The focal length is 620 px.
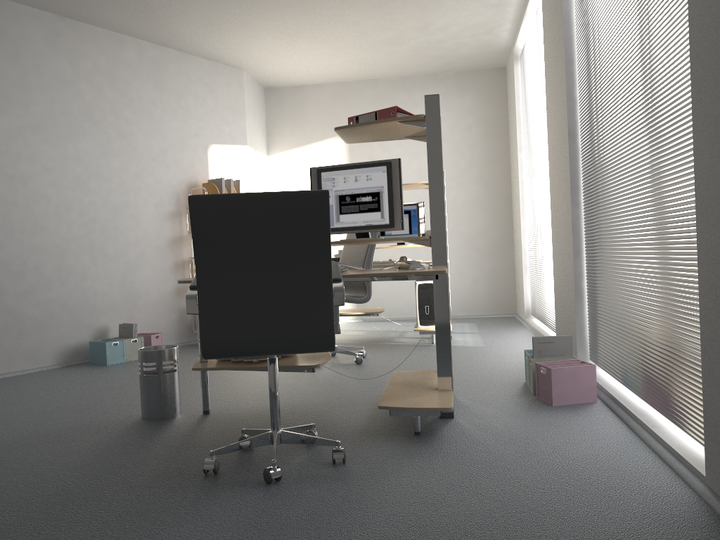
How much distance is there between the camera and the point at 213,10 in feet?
17.6

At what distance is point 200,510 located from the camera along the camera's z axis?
2.04 m

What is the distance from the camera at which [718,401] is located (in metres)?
1.85

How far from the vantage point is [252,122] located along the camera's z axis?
290 inches

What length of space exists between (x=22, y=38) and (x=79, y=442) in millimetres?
3730

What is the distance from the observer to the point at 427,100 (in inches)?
118

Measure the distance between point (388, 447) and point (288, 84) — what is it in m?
6.07

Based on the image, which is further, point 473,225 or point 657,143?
point 473,225

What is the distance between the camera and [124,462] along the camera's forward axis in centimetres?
259

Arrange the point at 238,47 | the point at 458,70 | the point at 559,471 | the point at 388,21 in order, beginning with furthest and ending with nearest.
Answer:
the point at 458,70 → the point at 238,47 → the point at 388,21 → the point at 559,471

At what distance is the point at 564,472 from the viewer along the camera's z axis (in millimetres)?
2225

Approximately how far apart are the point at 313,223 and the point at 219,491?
3.30 feet

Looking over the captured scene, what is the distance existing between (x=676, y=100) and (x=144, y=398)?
281 cm

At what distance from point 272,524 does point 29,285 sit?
403 centimetres

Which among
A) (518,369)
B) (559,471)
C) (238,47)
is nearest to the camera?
(559,471)

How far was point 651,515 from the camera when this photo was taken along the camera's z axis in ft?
6.04

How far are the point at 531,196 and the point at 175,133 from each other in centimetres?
365

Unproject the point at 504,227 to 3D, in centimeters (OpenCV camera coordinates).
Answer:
(174, -51, 752)

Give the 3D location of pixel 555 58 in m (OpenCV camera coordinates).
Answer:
(1.33, -1.44, 4.23)

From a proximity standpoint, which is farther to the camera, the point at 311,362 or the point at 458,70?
the point at 458,70

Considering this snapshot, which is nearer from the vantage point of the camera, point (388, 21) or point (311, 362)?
point (311, 362)

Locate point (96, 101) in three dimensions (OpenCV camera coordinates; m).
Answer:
(-2.36, -1.51, 5.59)

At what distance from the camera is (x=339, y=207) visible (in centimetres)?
337
